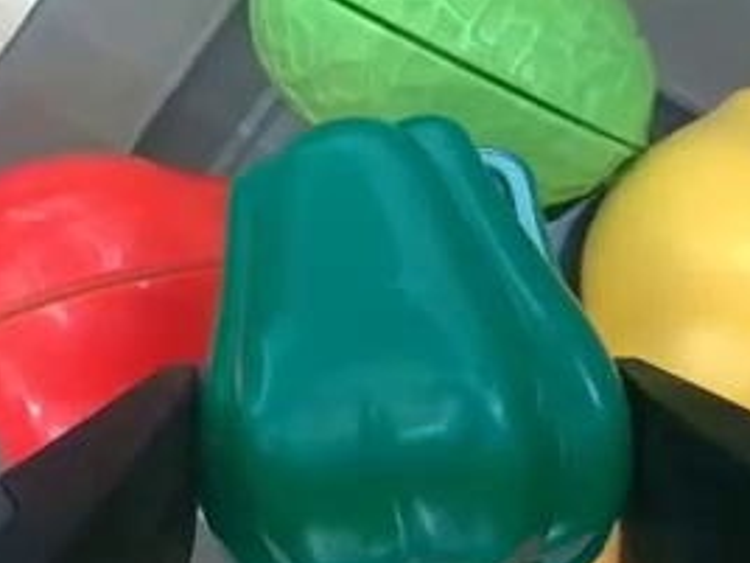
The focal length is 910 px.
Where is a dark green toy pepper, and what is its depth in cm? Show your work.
Pixel: (415, 418)
Edge pixels: (208, 386), (617, 386)
Size in the image = 617 - 208 = 409 px
True size ~ 4.0 cm
Distance from the camera = focal length * true size / size in the image = 910 * 4.0 / 409 = 8.9 cm
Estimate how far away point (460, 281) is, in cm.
8.9
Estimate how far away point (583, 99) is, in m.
0.14
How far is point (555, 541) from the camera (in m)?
0.09
